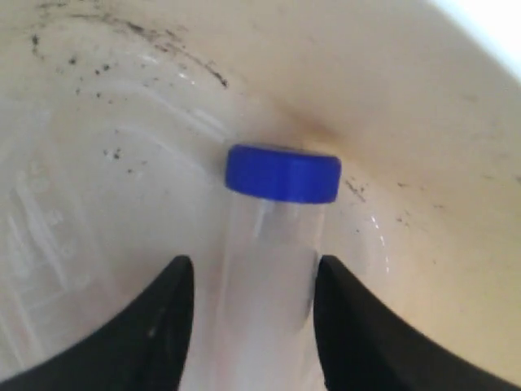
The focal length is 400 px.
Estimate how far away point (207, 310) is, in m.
0.137
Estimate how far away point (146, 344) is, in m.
0.071
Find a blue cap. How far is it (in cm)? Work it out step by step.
Pixel: (282, 173)
Edges: (226, 165), (338, 184)
Size in pixels = √((338 − 226)² + (184 − 165)²) = 114 px
Actual size ≈ 3.3 cm
Depth = focal length × actual size / size in pixels = 400 × 3.3 / 114 = 11.6 cm
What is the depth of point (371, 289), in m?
0.150
